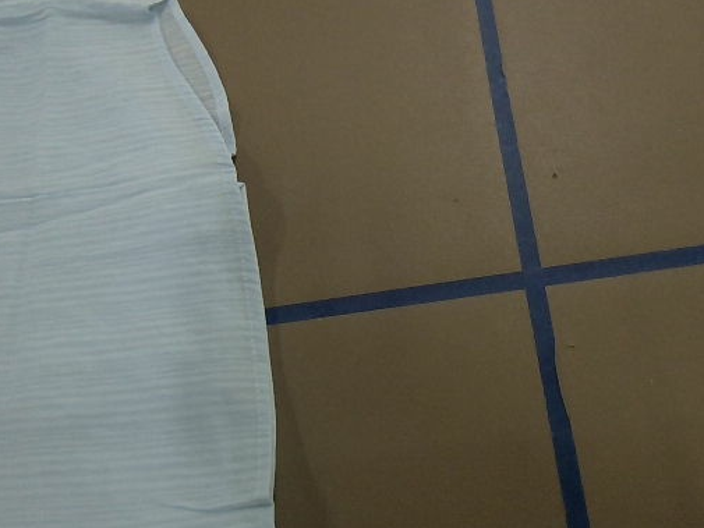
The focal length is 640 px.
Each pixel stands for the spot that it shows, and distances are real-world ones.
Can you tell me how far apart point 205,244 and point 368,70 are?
0.146 meters

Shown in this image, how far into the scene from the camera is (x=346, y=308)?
34.4 centimetres

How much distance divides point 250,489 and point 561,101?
268 mm

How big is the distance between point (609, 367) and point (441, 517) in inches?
4.24

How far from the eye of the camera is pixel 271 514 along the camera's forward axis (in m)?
0.307

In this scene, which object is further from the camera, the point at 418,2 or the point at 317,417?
the point at 418,2

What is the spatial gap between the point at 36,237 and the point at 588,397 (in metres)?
0.328

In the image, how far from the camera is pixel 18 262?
1.285 feet

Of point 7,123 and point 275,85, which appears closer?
point 275,85

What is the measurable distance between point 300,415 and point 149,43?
10.91 inches

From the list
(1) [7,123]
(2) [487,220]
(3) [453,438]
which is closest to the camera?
(3) [453,438]

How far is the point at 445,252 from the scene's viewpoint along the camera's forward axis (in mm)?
344

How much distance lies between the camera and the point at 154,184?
395mm

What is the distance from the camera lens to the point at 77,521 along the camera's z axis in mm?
327

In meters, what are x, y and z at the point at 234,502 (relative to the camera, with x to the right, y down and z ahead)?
(-0.057, 0.116, 0.313)

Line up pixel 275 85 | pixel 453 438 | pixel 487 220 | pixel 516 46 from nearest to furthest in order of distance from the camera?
pixel 453 438, pixel 487 220, pixel 516 46, pixel 275 85

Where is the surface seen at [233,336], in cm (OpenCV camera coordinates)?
(-6.2, 3.8, 34.1)

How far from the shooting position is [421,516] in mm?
297

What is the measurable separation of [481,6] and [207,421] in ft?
0.965

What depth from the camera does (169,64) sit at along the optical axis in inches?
17.04

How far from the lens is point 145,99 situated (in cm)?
42.5

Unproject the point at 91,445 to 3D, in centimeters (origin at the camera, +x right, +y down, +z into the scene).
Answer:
(-13.7, 9.5, 34.0)

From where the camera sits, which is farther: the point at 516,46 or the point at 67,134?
the point at 67,134
